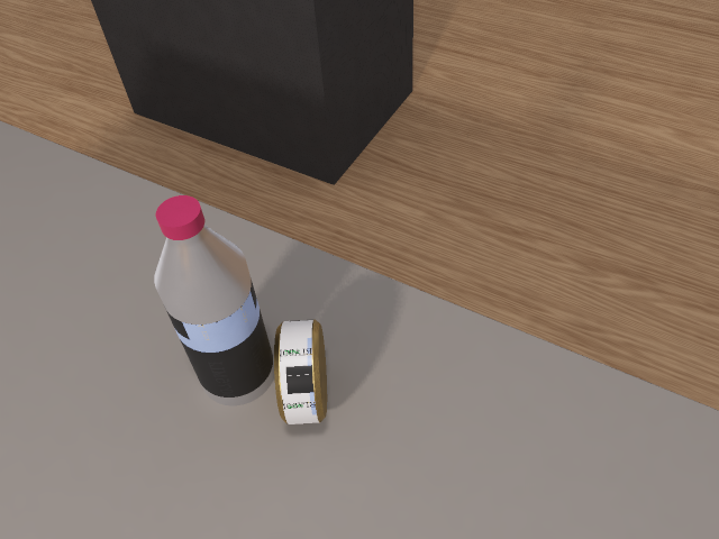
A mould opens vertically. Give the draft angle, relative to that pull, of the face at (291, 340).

approximately 86 deg

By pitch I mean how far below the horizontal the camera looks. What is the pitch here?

approximately 50 deg

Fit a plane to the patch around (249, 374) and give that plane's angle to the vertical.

approximately 0 deg

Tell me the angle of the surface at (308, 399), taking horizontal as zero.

approximately 63 deg

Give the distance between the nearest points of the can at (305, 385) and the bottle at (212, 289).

approximately 1.2 centimetres

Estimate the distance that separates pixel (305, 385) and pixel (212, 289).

approximately 10.6 centimetres

